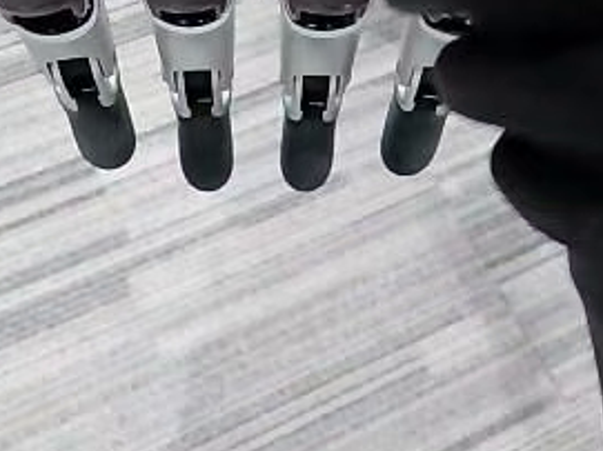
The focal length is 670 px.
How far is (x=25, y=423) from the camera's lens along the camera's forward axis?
543 mm

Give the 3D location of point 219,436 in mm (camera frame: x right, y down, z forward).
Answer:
(-72, 183, 561)

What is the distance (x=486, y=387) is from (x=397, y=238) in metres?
0.17

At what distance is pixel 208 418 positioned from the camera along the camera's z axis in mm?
566

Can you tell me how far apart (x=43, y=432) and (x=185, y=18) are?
19.27 inches

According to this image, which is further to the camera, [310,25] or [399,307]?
[399,307]

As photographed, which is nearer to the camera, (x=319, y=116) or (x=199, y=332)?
(x=319, y=116)

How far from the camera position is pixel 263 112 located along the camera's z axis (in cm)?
70.5

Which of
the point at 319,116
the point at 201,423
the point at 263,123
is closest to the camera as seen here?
the point at 319,116

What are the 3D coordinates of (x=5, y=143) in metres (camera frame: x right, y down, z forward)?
(-0.279, -0.075, 0.649)

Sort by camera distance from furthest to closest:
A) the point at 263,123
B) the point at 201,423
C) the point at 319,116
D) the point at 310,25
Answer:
1. the point at 263,123
2. the point at 201,423
3. the point at 319,116
4. the point at 310,25

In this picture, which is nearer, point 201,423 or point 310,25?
point 310,25

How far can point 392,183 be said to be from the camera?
69.1 cm

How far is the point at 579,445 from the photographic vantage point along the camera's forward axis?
0.60 m

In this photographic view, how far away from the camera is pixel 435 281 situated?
0.65 m

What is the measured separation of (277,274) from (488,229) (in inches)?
8.59

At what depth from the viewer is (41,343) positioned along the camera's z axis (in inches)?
22.55

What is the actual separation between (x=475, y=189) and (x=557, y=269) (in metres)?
0.11

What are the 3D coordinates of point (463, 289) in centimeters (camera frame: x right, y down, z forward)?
(15.6, 6.3, 65.3)

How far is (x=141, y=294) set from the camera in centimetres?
60.5

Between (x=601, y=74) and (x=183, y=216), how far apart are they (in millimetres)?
602

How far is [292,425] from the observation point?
0.57 meters

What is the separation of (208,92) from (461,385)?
50.2 cm
